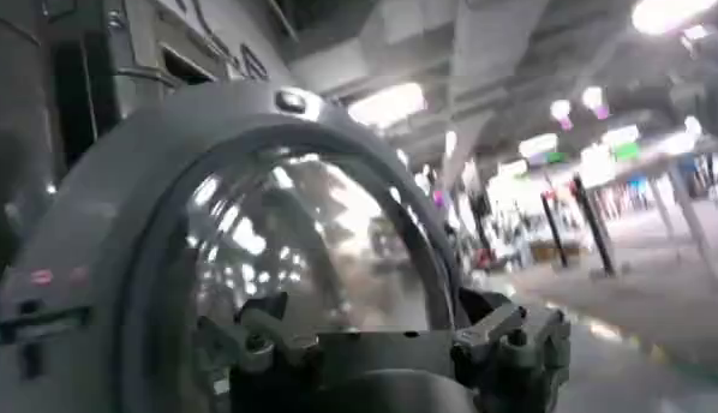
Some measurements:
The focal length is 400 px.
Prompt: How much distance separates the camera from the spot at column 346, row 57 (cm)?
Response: Somewhere near 516.6 cm.

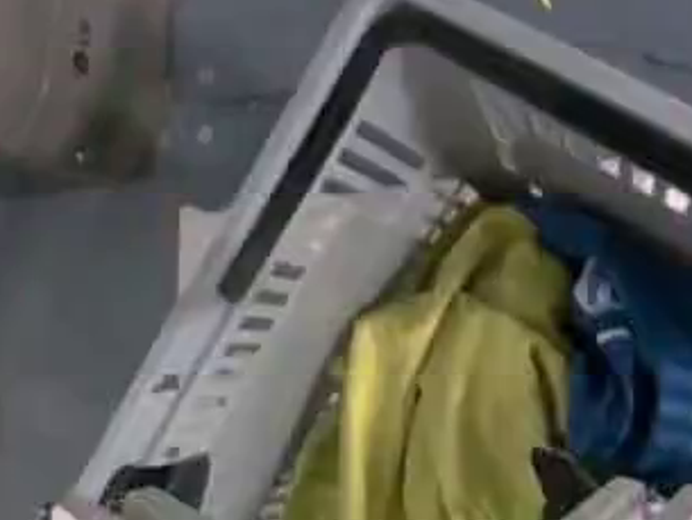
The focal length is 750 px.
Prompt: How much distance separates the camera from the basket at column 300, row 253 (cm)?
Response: Somewhere near 35.8 cm.

